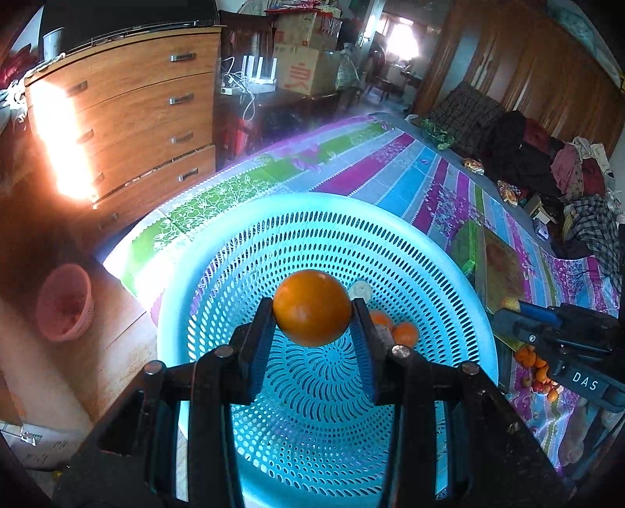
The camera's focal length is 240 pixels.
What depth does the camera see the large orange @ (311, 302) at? 103 millimetres
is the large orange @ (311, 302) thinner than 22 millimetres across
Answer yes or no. no
